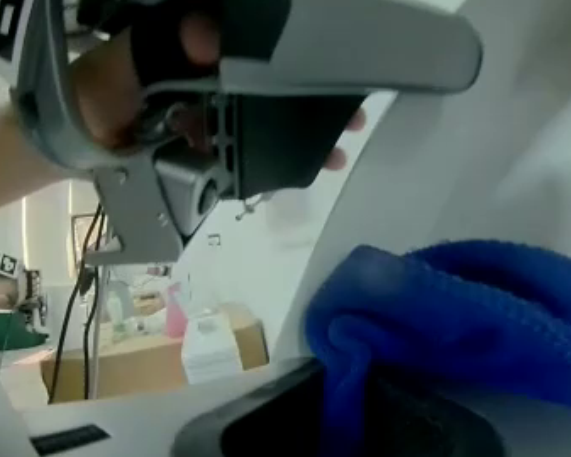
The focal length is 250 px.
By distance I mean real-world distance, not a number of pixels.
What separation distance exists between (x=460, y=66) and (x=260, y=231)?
0.768 m

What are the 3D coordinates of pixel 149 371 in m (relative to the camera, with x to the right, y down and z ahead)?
(-0.488, 0.478, 0.809)

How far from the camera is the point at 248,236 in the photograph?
993 millimetres

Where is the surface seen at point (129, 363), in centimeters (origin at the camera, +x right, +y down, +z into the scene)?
(-55.1, 44.2, 79.3)

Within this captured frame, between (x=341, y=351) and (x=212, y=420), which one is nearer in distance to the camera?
(x=212, y=420)

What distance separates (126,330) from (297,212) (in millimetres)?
1029

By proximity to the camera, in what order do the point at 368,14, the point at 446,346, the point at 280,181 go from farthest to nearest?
the point at 280,181, the point at 446,346, the point at 368,14

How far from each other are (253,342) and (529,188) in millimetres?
971

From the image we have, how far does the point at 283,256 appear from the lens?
0.609m

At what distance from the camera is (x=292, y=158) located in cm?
13.0

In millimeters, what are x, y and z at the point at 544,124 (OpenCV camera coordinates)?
(157, -70, 103)

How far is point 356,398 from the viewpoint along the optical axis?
0.288 ft

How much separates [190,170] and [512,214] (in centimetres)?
19.0

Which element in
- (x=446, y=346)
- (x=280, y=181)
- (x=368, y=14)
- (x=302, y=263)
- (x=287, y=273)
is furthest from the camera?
(x=287, y=273)

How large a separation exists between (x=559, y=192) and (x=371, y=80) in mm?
149

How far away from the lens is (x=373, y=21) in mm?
47

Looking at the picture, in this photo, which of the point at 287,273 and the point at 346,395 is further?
the point at 287,273

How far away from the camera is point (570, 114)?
3.40 inches

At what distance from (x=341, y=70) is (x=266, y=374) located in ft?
0.327

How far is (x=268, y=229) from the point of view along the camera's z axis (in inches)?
28.27

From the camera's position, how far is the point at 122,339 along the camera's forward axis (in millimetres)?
960

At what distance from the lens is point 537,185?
0.112 metres

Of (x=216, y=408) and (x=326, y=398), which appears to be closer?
(x=216, y=408)
